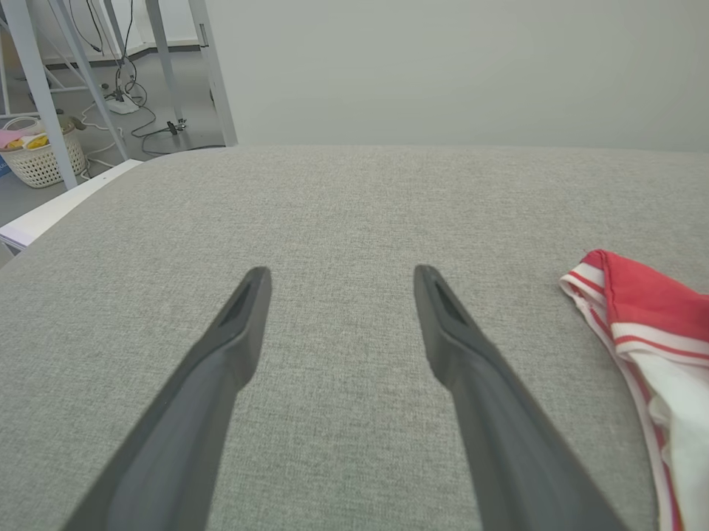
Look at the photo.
<question>Say the depth of pixel <368, 465>.</question>
<answer>15.8 cm</answer>
<question>What's the distance to pixel <656, 391> from the camera position?</question>
<answer>15.6 cm</answer>
<question>How far away does the garment near <668, 332> sit from the point where this was shot?</question>
<answer>17.8 cm</answer>
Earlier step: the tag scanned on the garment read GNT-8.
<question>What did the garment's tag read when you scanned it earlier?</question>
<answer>The garment's tag read GNT-8.</answer>
<question>Work out which of pixel <55, 389> and the basket near <36, 144> is closer to the camera.</question>
<answer>Pixel <55, 389></answer>
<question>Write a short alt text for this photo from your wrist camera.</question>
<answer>A robot gripper is held open above a grey fabric-covered table with a red and white cloth item at the right edge.</answer>
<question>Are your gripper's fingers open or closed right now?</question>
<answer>Your gripper's fingers are open, with a clear gap between them.</answer>
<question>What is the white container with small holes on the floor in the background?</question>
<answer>A basket</answer>
